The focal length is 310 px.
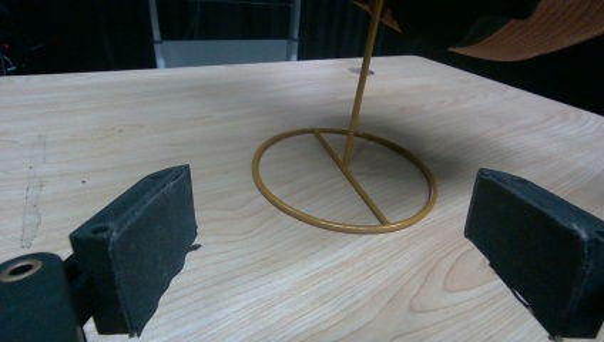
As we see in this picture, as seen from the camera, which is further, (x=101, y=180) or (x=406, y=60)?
(x=406, y=60)

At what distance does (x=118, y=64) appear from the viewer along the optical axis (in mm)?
1568

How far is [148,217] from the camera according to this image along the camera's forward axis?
0.236 feet

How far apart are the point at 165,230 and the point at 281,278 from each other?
0.357ft

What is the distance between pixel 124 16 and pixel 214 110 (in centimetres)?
152.7

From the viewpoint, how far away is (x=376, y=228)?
21.3cm

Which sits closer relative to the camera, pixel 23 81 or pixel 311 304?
pixel 311 304

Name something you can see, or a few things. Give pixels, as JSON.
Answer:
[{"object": "gold wire stand", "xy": [345, 177]}]

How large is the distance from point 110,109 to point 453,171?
0.366 m

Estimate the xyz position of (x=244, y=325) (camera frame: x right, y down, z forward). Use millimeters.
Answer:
(-28, 75, 150)

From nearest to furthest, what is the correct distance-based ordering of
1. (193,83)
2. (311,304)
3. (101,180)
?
1. (311,304)
2. (101,180)
3. (193,83)

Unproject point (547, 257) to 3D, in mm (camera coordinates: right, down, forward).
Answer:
(54, 19, 67)

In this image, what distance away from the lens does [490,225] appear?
85 mm

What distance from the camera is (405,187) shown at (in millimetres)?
265

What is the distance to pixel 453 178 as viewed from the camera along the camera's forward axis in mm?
285

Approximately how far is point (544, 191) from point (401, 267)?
12.4 cm

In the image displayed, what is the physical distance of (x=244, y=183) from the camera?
0.249 m

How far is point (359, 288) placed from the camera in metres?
0.174
